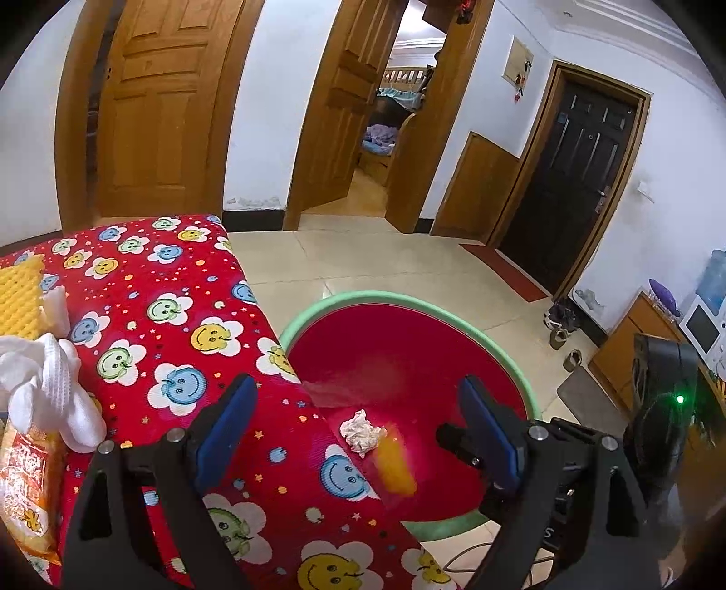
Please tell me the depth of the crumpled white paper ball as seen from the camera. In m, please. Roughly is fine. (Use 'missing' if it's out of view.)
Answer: The depth is 0.39 metres.
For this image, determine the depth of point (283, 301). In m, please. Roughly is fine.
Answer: About 1.07 metres.
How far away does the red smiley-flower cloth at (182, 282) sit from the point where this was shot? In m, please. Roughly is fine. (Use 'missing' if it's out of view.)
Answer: Maybe 0.21 metres.
